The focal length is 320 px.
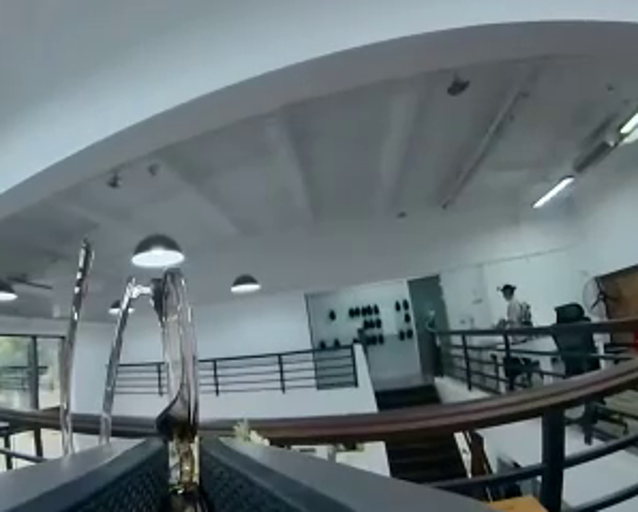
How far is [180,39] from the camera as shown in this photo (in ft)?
3.957

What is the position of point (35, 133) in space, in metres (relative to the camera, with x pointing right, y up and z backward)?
(-1.400, 0.691, -1.202)

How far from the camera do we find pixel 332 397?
5786 millimetres

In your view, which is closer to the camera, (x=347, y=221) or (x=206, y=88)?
(x=206, y=88)

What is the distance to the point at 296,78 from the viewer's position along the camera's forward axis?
1168 millimetres

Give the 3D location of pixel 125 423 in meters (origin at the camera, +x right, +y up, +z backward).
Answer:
(-0.643, -0.603, -0.915)

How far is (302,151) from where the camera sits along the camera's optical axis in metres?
4.003

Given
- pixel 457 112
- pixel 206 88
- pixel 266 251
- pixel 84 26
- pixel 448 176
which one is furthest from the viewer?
pixel 266 251

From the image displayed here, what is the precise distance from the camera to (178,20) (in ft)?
4.071

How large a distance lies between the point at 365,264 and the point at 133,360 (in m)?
5.152

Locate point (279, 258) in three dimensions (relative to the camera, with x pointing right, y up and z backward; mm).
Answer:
(-726, -38, -6169)

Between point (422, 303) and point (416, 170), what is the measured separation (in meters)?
2.596

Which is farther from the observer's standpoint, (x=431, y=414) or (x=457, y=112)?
(x=457, y=112)

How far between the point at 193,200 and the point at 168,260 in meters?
1.768

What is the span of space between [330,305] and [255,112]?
548.9 cm

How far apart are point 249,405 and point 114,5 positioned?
6282 mm

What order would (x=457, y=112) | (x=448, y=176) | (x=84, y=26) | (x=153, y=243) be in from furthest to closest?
(x=448, y=176) → (x=457, y=112) → (x=153, y=243) → (x=84, y=26)

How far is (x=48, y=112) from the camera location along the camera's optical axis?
1.227 metres

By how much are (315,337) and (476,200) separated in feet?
13.032

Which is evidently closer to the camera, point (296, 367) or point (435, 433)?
point (435, 433)

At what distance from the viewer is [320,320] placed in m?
6.455

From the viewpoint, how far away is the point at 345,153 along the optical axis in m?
4.265

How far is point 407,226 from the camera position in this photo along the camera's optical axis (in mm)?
6262
